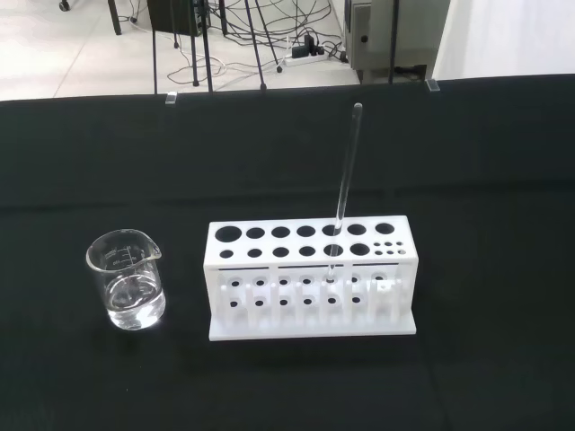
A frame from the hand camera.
Does the camera see point (251, 161) at a greater distance than the white test tube rack @ (312, 279)? Write 1 for yes and 0 for no.
1
Does the camera see point (402, 51) at a greater distance than point (7, 133)? Write 1 for yes and 0 for no.
1
Does the camera see point (537, 41) at a greater distance than point (305, 204)? Write 1 for yes and 0 for no.
1
Find the distance between point (420, 409) and the camera. Report lengths in cm. No need to be exact.
54 centimetres
I want to know how far point (216, 346) is from the camera. Report lengths in cm. No need to be exact.
61 centimetres
